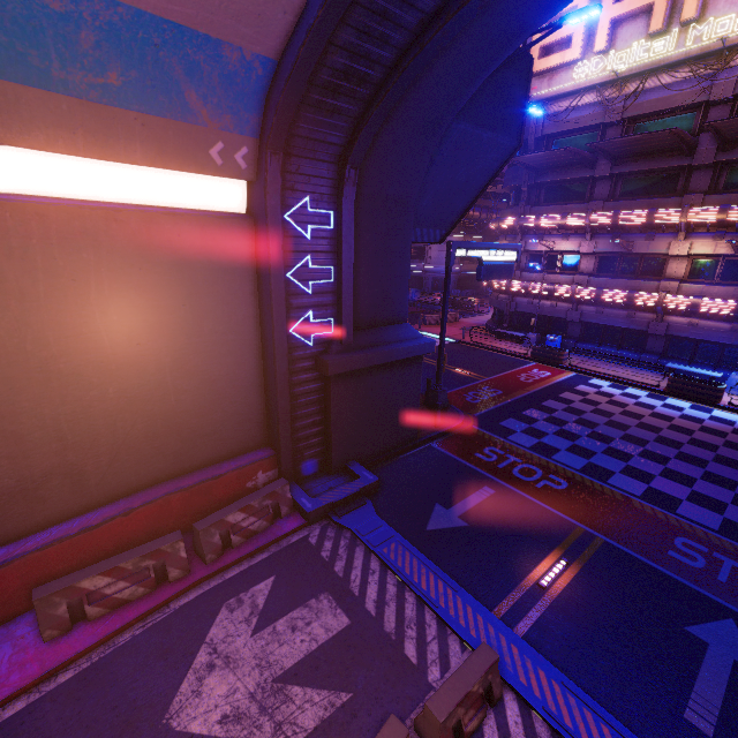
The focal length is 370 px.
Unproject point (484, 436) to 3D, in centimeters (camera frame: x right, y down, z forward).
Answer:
(466, 272, 1485)

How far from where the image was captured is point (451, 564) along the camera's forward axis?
8773mm

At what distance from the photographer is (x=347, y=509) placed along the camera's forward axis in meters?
10.3

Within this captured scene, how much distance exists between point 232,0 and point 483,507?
12.2 metres

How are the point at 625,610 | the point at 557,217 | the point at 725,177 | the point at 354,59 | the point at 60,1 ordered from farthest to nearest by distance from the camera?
the point at 557,217, the point at 725,177, the point at 625,610, the point at 354,59, the point at 60,1

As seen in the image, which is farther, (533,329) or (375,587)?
(533,329)

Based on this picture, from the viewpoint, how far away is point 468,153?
12.8 m

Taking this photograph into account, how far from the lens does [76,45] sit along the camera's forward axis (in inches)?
221

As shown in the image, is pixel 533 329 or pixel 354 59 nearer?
pixel 354 59

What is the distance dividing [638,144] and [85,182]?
1014 inches

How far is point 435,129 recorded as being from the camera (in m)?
10.1

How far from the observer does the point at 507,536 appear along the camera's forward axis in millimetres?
9664

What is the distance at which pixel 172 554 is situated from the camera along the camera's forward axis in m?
7.94

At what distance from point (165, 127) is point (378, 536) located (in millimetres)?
10081

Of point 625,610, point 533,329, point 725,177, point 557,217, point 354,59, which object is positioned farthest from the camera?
point 533,329

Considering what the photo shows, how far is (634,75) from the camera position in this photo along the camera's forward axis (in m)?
21.1

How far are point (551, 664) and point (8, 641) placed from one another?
32.3 ft

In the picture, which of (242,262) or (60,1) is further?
(242,262)

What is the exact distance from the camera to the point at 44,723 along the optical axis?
18.7ft

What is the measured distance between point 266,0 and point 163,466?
9.54 metres

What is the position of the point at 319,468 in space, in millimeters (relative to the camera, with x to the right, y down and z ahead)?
(-1568, 3191, 11805)

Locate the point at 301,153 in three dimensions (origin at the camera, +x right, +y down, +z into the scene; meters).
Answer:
(-1.59, -5.07, 8.70)

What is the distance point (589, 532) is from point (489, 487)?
2830mm
